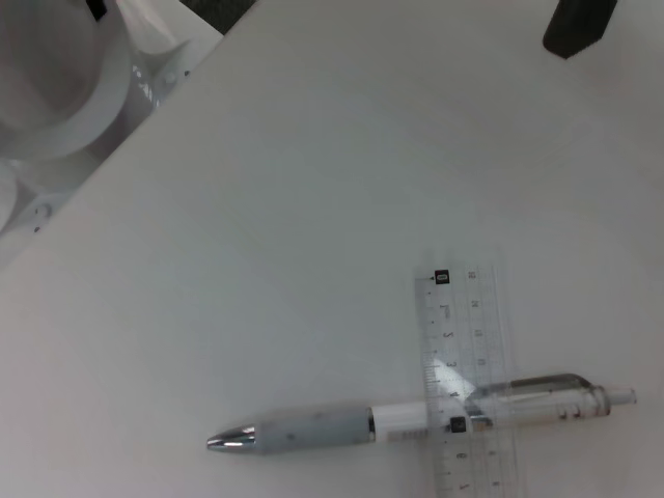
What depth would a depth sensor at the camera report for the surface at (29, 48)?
52.5 centimeters.

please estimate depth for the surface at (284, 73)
24.3 centimeters.

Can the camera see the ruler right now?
Yes.

